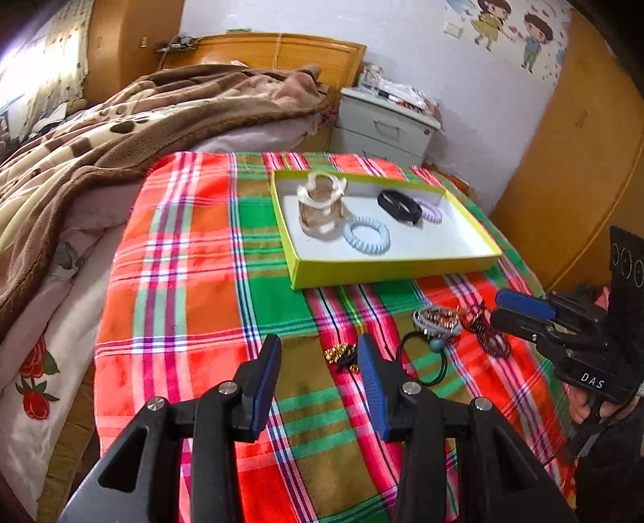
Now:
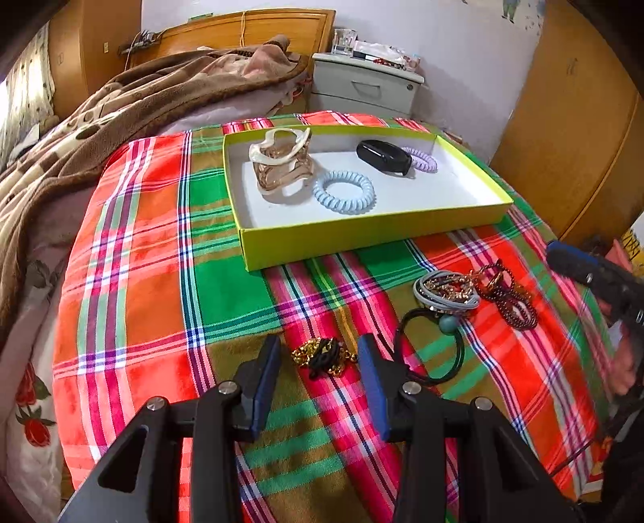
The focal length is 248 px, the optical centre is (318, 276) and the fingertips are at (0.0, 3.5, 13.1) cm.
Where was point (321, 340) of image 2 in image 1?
[347, 345]
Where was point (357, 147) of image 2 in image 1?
[378, 195]
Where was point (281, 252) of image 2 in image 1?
[319, 278]
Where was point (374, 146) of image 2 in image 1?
[392, 197]
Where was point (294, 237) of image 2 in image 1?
[329, 269]
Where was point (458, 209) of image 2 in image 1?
[454, 259]
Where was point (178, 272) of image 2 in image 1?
[234, 281]
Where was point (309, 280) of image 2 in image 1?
[338, 301]
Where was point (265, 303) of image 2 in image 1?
[305, 315]
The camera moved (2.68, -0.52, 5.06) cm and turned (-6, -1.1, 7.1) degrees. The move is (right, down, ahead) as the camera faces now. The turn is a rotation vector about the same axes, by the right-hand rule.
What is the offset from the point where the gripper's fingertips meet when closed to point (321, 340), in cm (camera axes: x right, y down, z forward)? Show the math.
Same point in image 1: (347, 345)
Lens distortion: small
With the camera's turn undone = (347, 345) rotated by (6, 1.1, -7.1) degrees = (358, 314)
Disparity in x = 358 - 321 = 37 px
Pixels from centre = 358 - 318 = 40 px
Depth = (focal length · move right - pixels from centre · move ahead) / disparity = (248 · 2.68 - 40 · 5.06) / 37 = (664.64 - 202.4) / 37 = 462.24 / 37 = 12.5 cm
Right of the camera = (x - centre x) · depth / focal length = (321 - 318) · 12.5 / 248 = 0.2 cm
Down from the camera = (y - centre y) · depth / focal length = (340 - 276) · 12.5 / 248 = 3.2 cm
Offset = (right, down, depth) - fingertips = (0.2, 3.2, 12.5) - (0.0, 3.5, 13.1) = (0.2, -0.3, -0.6) cm
Would the fingertips close on that exact spot? yes
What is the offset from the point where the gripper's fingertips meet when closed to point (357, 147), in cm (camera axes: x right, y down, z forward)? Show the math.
Same point in image 1: (378, 195)
Lens distortion: significant, but it mostly cancels in the depth
With the camera's turn undone = (378, 195) rotated by (6, 1.1, -7.1) degrees = (373, 157)
Disparity in x = 373 - 357 = 16 px
Pixels from centre = 373 - 318 = 55 px
Depth = (focal length · move right - pixels from centre · move ahead) / disparity = (248 · 2.68 - 55 · 5.06) / 16 = (664.64 - 278.3) / 16 = 386.34 / 16 = 24.1 cm
Right of the camera ≈ 4.3 cm
Down from the camera ≈ -14.0 cm
Offset = (right, down, depth) - fingertips = (4.3, -14.0, 24.1) - (0.0, 3.5, 13.1) = (4.3, -17.5, 11.0) cm
Would the fingertips close on that exact spot? no
